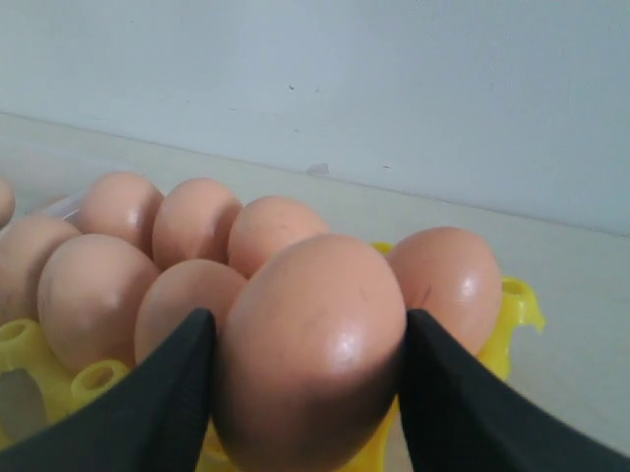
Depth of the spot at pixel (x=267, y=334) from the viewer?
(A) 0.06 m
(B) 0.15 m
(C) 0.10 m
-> C
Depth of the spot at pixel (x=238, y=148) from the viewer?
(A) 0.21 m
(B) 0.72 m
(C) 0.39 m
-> C
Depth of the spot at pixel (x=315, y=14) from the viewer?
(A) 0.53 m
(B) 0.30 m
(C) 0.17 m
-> B
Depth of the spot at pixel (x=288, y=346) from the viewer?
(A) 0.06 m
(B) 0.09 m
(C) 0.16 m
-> B
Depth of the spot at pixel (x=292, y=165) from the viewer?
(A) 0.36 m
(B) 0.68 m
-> A
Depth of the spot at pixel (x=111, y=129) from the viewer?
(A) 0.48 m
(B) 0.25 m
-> A
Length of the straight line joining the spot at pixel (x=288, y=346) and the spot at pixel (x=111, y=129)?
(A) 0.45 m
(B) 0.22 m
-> A
